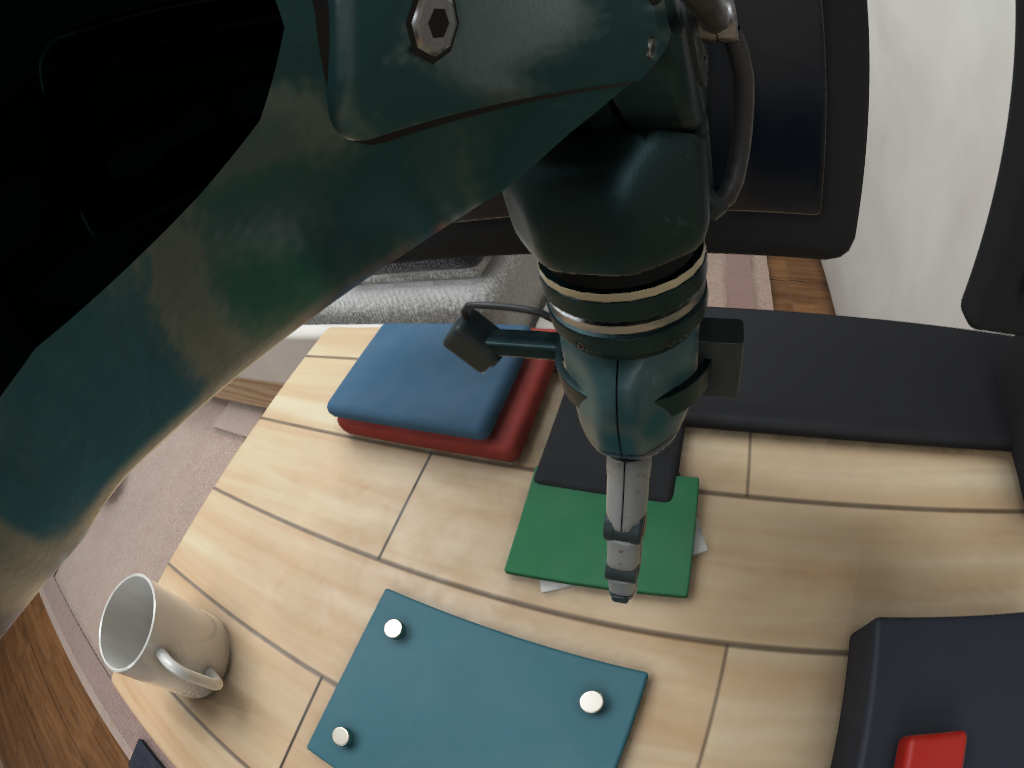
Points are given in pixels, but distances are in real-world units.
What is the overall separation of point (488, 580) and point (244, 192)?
368 millimetres

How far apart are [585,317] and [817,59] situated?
0.546ft

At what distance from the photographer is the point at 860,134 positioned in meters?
0.161

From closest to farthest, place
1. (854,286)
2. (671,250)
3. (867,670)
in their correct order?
1. (671,250)
2. (867,670)
3. (854,286)

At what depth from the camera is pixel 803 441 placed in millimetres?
345

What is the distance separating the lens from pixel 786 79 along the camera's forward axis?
0.152 meters

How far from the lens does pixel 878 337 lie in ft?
1.204

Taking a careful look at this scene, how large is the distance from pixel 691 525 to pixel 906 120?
3.141 feet

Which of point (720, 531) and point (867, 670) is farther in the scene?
point (720, 531)

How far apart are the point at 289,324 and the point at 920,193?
1.045 m

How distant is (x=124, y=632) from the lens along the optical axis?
11.63 inches

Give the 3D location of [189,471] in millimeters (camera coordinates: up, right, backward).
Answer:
(-384, -1417, -1671)

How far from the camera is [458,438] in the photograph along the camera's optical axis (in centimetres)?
42.0

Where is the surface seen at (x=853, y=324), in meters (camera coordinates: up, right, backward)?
(0.062, 0.354, -0.388)

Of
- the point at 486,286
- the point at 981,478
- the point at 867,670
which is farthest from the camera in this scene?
the point at 486,286

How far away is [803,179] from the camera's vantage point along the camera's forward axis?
184 millimetres

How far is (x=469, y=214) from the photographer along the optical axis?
0.276 metres

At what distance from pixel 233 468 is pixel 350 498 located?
21.5 cm

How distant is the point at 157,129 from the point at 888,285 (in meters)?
1.222

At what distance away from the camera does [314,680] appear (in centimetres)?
31.1

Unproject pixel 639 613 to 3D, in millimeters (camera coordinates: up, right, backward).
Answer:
(-164, 91, -296)

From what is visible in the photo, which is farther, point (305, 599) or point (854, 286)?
point (854, 286)

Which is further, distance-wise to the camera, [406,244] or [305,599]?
[305,599]
